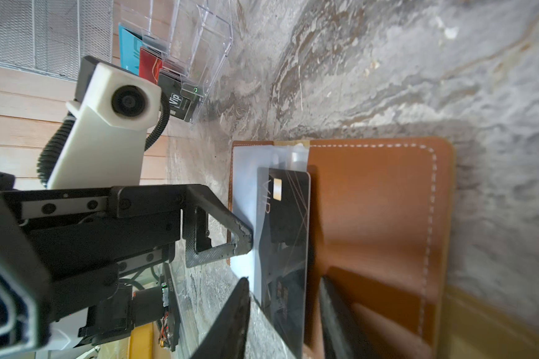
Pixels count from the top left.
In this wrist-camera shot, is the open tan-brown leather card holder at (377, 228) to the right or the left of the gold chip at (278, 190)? Right.
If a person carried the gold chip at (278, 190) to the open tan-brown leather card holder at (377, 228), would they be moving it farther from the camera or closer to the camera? Closer.
